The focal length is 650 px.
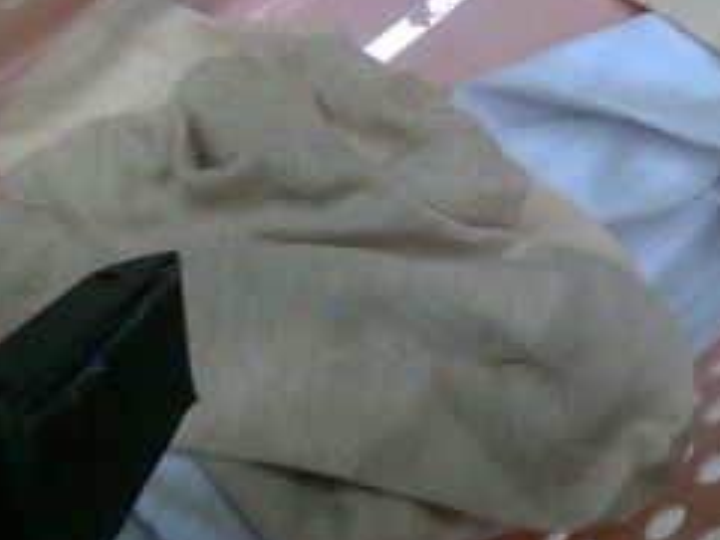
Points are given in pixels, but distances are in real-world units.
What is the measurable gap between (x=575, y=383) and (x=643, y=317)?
0.022 m

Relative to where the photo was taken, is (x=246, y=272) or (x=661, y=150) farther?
(x=661, y=150)

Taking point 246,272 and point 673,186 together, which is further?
point 673,186

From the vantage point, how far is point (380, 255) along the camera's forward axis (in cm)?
13.4

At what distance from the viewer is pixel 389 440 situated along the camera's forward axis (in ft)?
0.435

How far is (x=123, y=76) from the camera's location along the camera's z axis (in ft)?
0.614

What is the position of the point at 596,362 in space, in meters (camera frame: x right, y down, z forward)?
(0.047, 0.018, 0.125)

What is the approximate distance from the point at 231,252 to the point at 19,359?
6.9 cm

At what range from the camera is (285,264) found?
0.439 feet

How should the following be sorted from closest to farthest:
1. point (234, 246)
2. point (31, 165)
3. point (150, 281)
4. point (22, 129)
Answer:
point (150, 281) < point (234, 246) < point (31, 165) < point (22, 129)

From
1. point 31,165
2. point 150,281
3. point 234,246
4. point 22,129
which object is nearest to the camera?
point 150,281

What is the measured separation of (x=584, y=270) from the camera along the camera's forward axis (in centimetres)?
13.7

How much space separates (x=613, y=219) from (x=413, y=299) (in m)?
0.065

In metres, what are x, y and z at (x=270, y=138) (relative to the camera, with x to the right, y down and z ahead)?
(-0.020, -0.030, 0.151)

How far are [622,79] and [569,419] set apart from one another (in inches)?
4.25

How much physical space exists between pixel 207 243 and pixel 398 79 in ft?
0.217

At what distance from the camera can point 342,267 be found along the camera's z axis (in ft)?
0.433

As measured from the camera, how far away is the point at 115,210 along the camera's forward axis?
155 mm

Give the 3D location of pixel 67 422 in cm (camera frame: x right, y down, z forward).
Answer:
(-2.9, 1.5, 6.8)

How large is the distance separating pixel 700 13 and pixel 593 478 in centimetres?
14.7

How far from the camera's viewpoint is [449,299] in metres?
0.129

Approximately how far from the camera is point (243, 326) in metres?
0.134

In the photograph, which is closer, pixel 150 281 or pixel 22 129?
pixel 150 281
